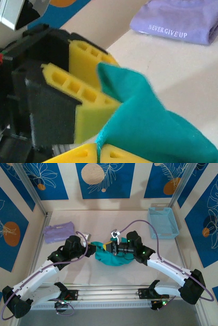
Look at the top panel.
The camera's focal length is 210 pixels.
1. Quick check: how far is the point at column 191, row 75 from the point at column 176, row 80? Use inches.
1.2 inches
2. am i right that the point at column 79, row 117 is further from camera than the point at column 120, row 73
(yes/no)
no
3. What's the depth to the point at column 191, row 75? Use inches.
16.9 inches
4. How far is the point at column 18, row 129 away from the point at column 79, row 117? Use inches.
2.4 inches
5. camera to the point at column 51, row 67 distance pls
Use inches.
5.5 inches
6. Distance of the point at column 18, row 129 from camera < 10 inches? (yes/no)
yes
7. The point at column 176, row 80 nearer to the lens than the point at column 79, row 32? (yes/no)
yes
8. what is distance between the point at column 51, row 67 and the point at column 120, row 73
Use inches.
1.9 inches
